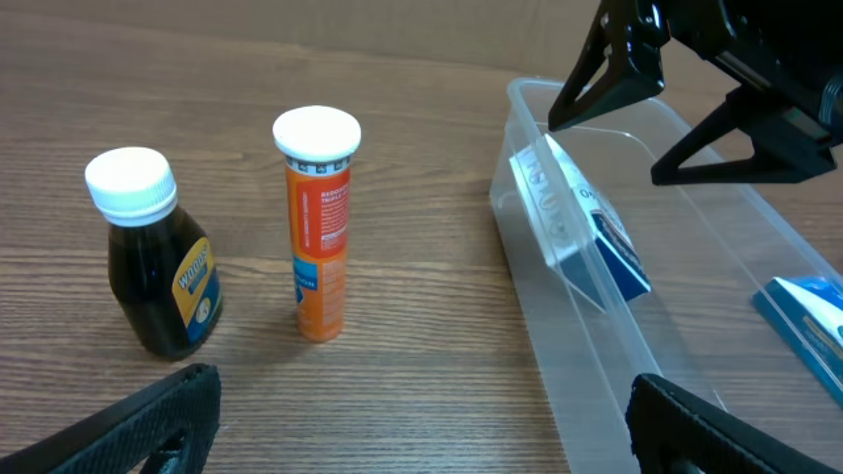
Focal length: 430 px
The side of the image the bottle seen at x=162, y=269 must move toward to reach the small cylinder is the right.
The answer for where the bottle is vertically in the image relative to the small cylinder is down.
